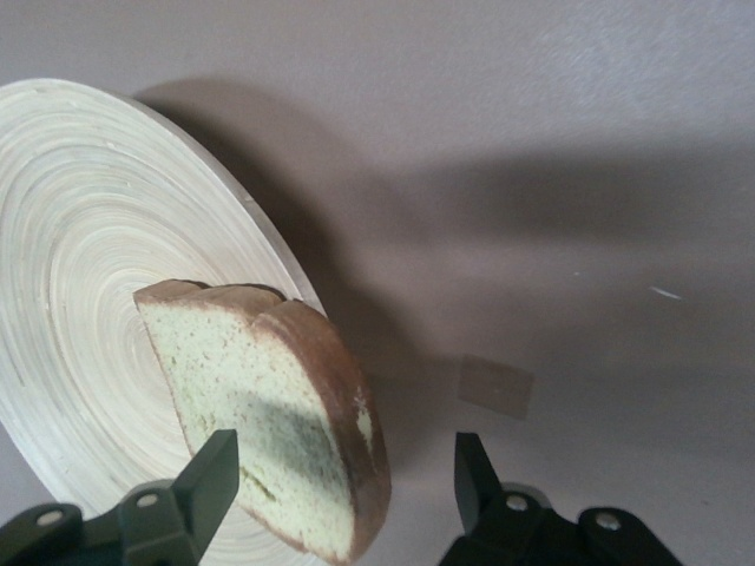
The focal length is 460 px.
(1) Which of the plate at (83, 235) or the bread at (255, 400) is nearest the gripper's fingertips?
A) the plate B) the bread
Solution: B
